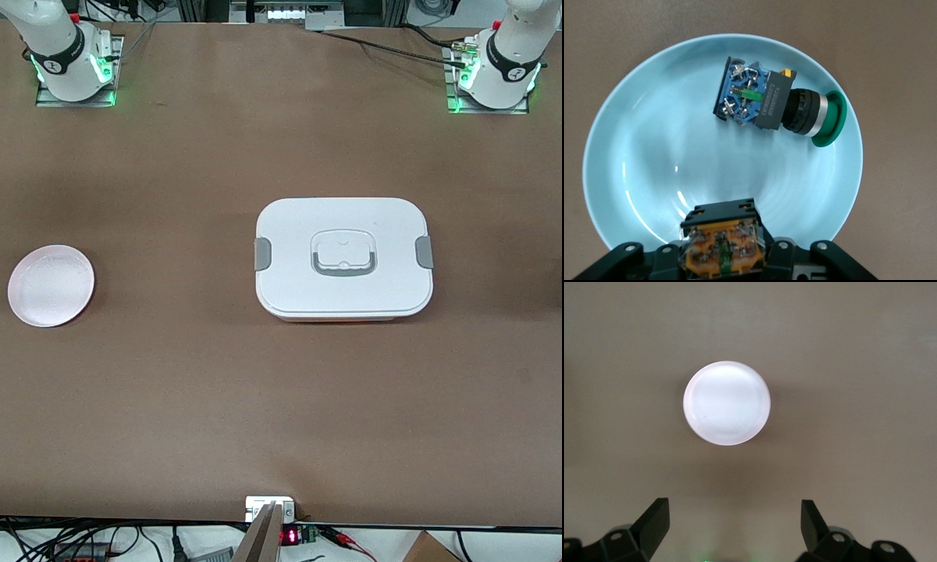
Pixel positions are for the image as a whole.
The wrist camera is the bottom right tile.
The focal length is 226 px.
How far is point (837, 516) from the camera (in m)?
0.611
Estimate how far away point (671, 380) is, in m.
0.480
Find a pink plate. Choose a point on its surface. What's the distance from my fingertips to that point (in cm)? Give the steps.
Where the fingertips would meet: pixel (737, 505), depth ≈ 16.4 cm
Pink plate: pixel (726, 403), depth ≈ 50.0 cm
Ahead = object depth - fingertip depth = 50.0 - 16.4 = 33.6 cm
Right of the fingertips ≈ -4.5 cm
Down from the fingertips ≈ -10.2 cm
Total distance = √(ahead² + right² + down²) = √(33.6² + (-4.5)² + (-10.2)²) = 35.4 cm
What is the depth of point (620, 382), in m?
0.474
